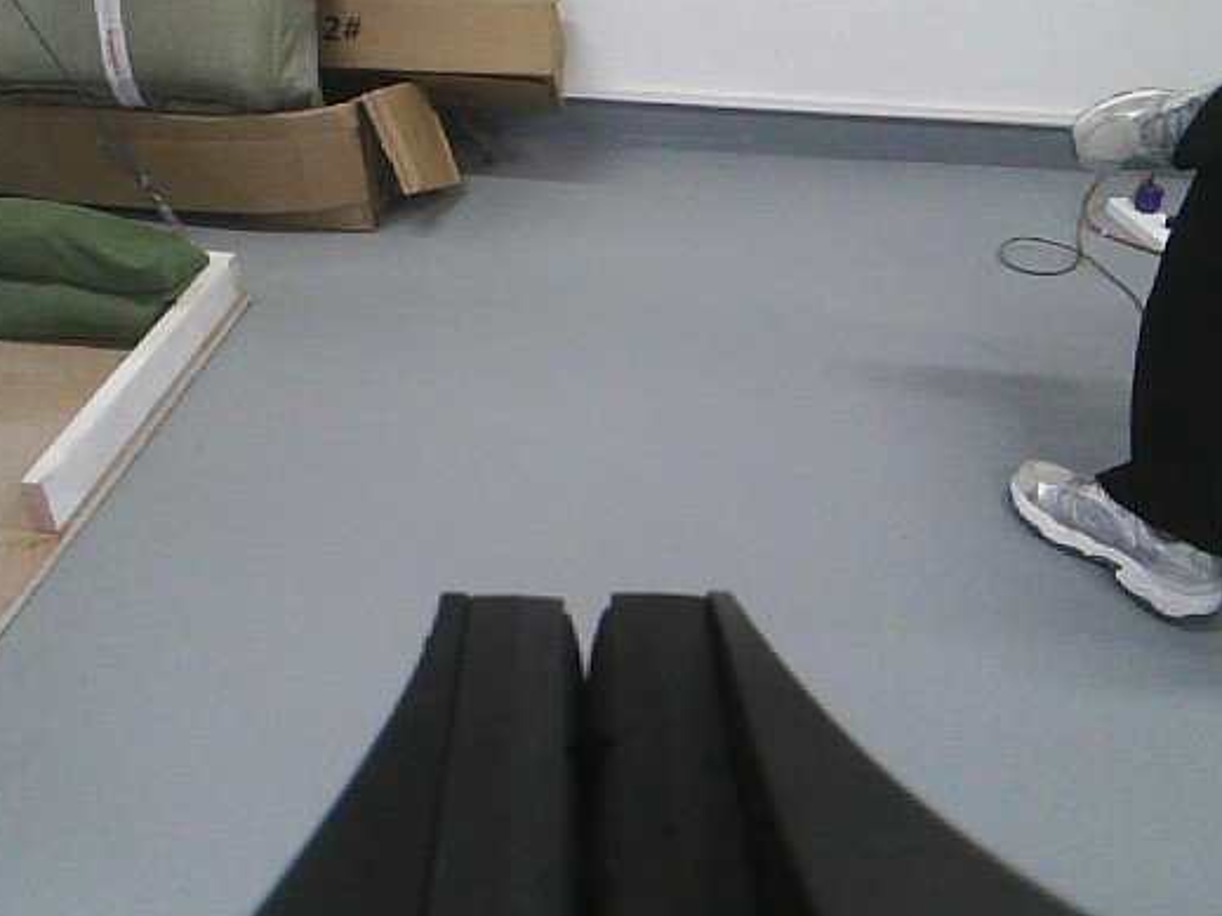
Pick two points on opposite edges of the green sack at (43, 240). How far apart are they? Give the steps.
True size ~ 12.4 cm
Endpoints: (39, 278), (47, 204)
Size in the image = sqrt((47 - 39)**2 + (278 - 204)**2) = 74 px
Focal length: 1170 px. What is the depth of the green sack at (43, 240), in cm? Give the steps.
Distance from the camera = focal length * true size / size in the image = 1170 * 12.4 / 74 = 196.1 cm
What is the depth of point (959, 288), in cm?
219.0
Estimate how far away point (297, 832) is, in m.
1.155
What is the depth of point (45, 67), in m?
2.149
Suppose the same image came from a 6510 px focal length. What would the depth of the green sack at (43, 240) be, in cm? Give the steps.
Distance from the camera = focal length * true size / size in the image = 6510 * 12.4 / 74 = 1090.9 cm
